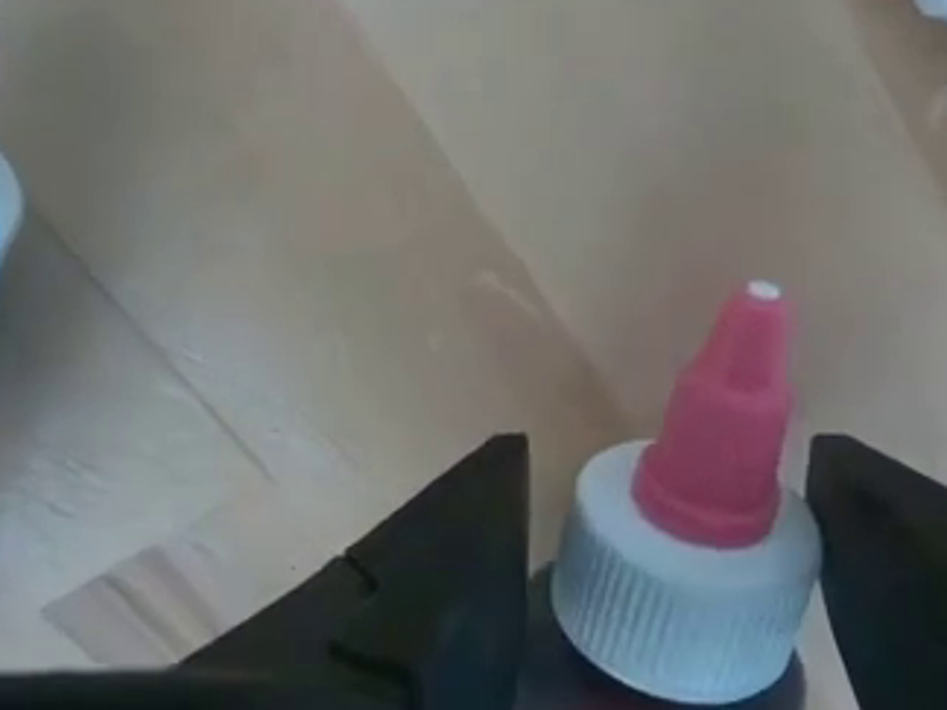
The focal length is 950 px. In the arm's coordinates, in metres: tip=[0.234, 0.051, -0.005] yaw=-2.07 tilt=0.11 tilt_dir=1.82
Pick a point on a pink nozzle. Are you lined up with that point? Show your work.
Pink nozzle: at (708, 495)
Where the gripper would land: (671, 468)
Offset right in the picture ≈ 0.003 m
Offset up in the picture ≈ 0.009 m (measured in the arm's xy plane; from this camera angle, the point appears below the landing spot)
Picture right, in the arm's axes = (cos(yaw), sin(yaw)) = (cos(-2.07), sin(-2.07)) = (-0.479, -0.878)
Picture up, in the arm's axes = (-sin(yaw), cos(yaw)) = (0.878, -0.479)
Move = offset right * picture right + offset up * picture up = 0.003 * (-0.479, -0.878) + 0.009 * (0.878, -0.479) = (0.006, -0.007) m
Goal = tip + move = (0.234, 0.051) + (0.006, -0.007) = (0.240, 0.044) m
Distance to move = sqrt(0.006^2 + (-0.007)^2) = 0.009 m
Lined up (within 0.02 m)? 0.009 < 0.02, so yes
